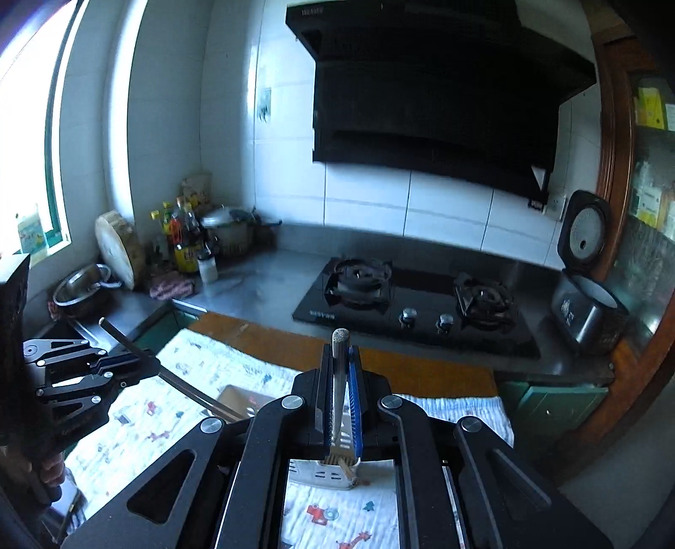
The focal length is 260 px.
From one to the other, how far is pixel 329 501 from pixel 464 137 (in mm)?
989

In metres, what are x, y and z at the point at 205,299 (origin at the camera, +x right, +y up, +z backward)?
(-0.417, -0.039, -0.754)

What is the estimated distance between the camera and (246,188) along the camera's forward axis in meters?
1.062

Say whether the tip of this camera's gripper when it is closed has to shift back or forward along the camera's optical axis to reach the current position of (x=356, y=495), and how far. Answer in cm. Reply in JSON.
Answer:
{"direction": "forward", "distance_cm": 16.8}

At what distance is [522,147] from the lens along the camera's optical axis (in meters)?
0.615

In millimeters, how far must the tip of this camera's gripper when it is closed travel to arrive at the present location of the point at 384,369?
448

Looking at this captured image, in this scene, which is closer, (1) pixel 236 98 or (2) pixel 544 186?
(2) pixel 544 186

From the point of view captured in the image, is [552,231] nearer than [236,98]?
Yes

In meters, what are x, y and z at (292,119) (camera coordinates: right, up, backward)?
(-0.173, 0.665, -0.865)

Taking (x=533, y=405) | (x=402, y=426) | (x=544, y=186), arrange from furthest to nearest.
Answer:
1. (x=544, y=186)
2. (x=533, y=405)
3. (x=402, y=426)

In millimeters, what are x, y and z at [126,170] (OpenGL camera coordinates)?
(-793, 442, -666)

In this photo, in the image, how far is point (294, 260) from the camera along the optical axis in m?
1.021

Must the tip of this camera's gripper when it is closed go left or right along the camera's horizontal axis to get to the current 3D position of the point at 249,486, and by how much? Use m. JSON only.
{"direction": "left", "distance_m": 0.020}

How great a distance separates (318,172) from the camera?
955 mm

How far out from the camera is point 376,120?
0.722m

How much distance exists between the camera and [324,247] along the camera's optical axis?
3.514ft

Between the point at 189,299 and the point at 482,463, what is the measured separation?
0.871 metres

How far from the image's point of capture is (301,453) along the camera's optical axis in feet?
0.211

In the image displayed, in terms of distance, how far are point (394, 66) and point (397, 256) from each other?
2.372ft

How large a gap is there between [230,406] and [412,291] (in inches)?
27.35

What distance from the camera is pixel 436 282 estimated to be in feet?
2.996

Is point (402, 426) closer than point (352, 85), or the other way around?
point (402, 426)

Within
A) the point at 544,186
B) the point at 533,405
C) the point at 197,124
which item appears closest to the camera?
the point at 533,405

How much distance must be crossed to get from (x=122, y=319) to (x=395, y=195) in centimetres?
106.4

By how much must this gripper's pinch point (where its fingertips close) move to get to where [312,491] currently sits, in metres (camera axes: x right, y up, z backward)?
(-0.037, -0.269, -0.170)

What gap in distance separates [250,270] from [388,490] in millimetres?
842

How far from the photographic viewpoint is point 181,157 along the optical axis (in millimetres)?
914
